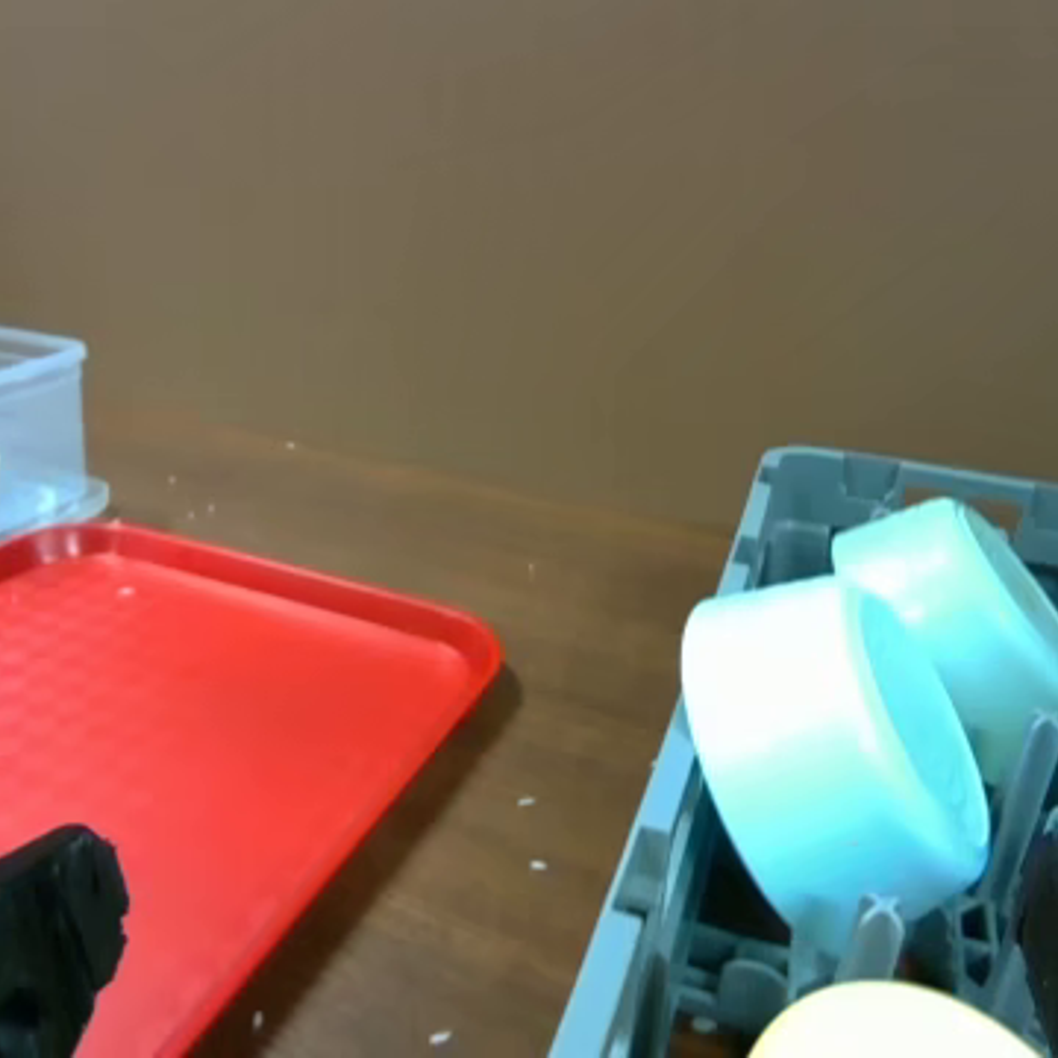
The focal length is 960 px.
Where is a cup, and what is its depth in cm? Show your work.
Pixel: (833, 750)
Edge pixels: (760, 592), (908, 919)
Size in the image = √((908 − 760)² + (919 − 592)²) = 359 px
True size ≈ 10.0 cm
Depth = focal length × true size ÷ size in the image = 960 × 10.0 ÷ 359 = 26.7 cm
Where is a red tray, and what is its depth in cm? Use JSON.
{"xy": [142, 686], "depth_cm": 44.1}
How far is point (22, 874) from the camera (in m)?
0.079
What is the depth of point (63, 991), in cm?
8.5
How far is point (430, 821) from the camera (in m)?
0.377
